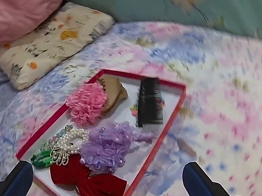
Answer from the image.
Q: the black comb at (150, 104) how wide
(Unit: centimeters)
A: 4.8 cm
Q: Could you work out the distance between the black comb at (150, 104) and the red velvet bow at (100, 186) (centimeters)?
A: 17.6 cm
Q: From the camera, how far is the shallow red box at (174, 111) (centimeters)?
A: 29.6 cm
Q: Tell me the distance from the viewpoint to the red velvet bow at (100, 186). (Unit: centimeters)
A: 24.3 cm
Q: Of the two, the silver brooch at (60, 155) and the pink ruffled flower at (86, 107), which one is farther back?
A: The pink ruffled flower
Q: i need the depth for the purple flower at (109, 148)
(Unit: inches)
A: 10.6 in
